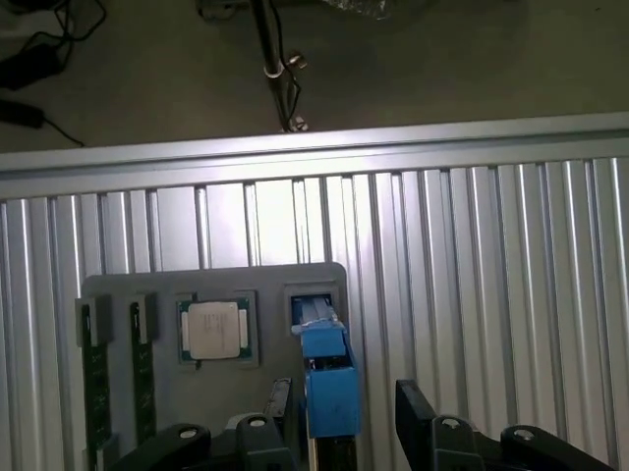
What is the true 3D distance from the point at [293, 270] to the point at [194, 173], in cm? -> about 11.2 centimetres
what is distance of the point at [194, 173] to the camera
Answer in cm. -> about 31.0 centimetres
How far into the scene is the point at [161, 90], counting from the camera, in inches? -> about 46.3 inches
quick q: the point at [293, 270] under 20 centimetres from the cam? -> no
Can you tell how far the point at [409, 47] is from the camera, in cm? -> about 118.1 centimetres
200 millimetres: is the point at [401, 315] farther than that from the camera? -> yes
